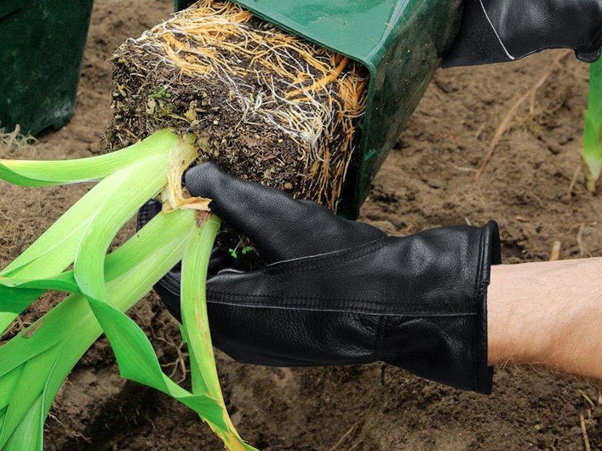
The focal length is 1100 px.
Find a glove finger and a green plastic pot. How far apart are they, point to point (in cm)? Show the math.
Glove finger: pixel (275, 217), depth ~ 57.0 cm
Green plastic pot: pixel (352, 8), depth ~ 61.8 cm
Gap in the image plane ~ 12.0 cm
Depth gap = 61.8 - 57.0 = 4.8 cm
Total distance = sqrt(gap in the image plane**2 + depth gap**2) = sqrt(12.0**2 + 4.8**2) = 12.9 cm
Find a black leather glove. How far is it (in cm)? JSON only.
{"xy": [344, 288], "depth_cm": 58.4}
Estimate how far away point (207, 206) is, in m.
0.581
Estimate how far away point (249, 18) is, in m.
0.624
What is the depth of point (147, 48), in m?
0.593
